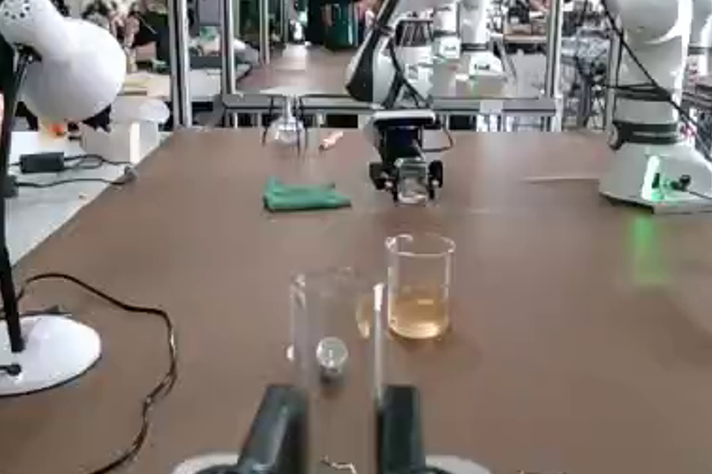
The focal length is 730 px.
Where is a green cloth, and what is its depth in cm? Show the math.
Position in the image: (281, 196)
Endpoints: (264, 195), (345, 195)
Apparent size = 345 − 264 = 81 px
Real size ≈ 14.2 cm
Depth = focal length × real size / apparent size = 730 × 14.2 / 81 = 128.0 cm
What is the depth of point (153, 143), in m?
1.74
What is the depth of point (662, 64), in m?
1.26
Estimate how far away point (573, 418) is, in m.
0.65
